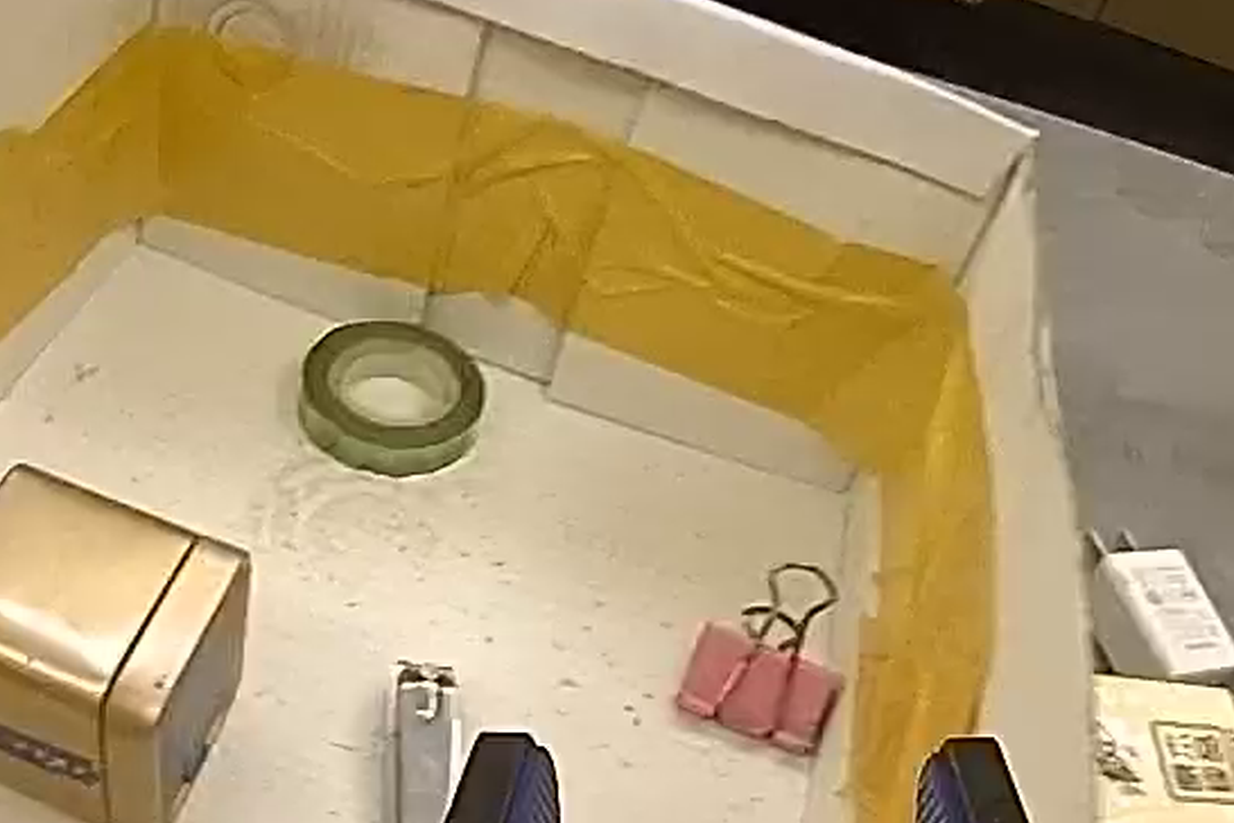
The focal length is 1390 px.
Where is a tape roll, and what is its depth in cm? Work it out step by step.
Location: (387, 385)
Edges: (301, 399), (484, 399)
Apparent size = 484 − 301 = 183 px
True size ≈ 4.7 cm
Distance from the camera = focal length × true size / apparent size = 1390 × 4.7 / 183 = 35.7 cm
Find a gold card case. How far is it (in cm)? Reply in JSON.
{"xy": [73, 640], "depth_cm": 22.0}
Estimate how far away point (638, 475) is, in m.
0.367
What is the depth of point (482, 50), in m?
0.321
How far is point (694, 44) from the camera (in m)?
0.311
